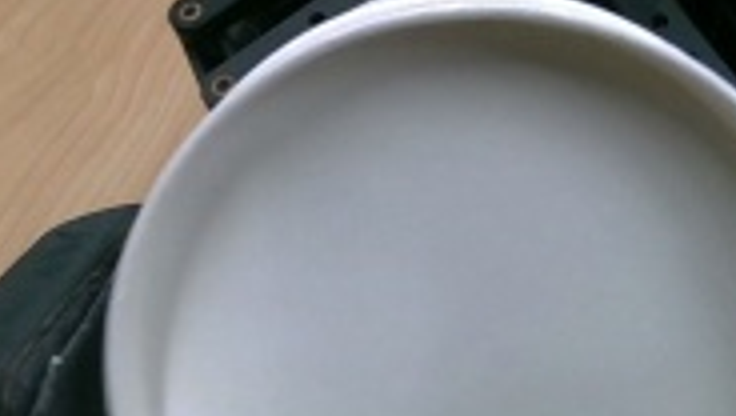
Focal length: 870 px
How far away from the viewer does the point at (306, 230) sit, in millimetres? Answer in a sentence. The camera is separated from the point at (306, 230) by 78 millimetres.
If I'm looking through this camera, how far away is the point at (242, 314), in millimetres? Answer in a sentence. From where the picture was taken, the point at (242, 314) is about 79 millimetres away.
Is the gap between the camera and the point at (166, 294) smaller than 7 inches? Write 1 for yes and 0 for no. 1
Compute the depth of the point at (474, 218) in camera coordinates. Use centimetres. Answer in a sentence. The point at (474, 218) sits 7.7 centimetres from the camera.
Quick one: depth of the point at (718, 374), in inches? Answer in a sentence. The camera sees the point at (718, 374) at a depth of 3.0 inches.
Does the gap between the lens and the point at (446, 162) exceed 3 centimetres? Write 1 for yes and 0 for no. 1
